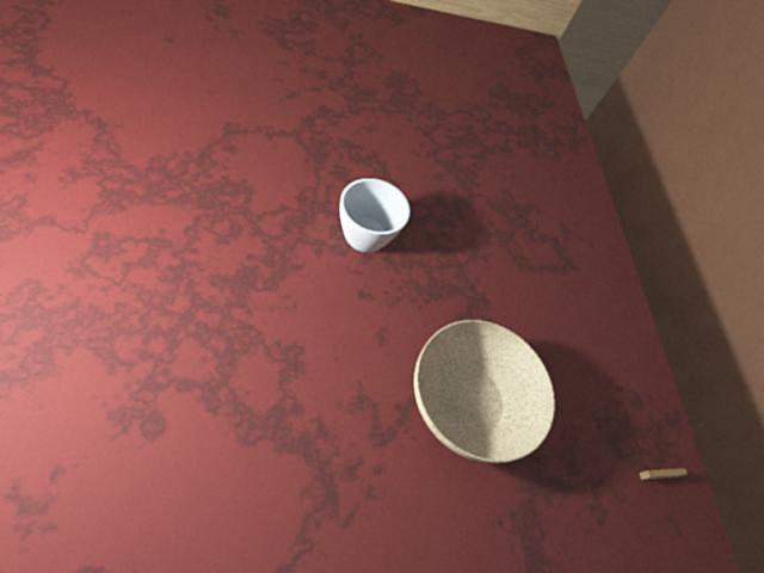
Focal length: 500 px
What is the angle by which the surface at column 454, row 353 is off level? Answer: 33 deg
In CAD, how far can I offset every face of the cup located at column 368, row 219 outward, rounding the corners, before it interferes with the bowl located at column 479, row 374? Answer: 13.3 cm
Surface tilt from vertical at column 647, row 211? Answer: 0 deg
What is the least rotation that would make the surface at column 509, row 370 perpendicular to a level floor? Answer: 53 deg
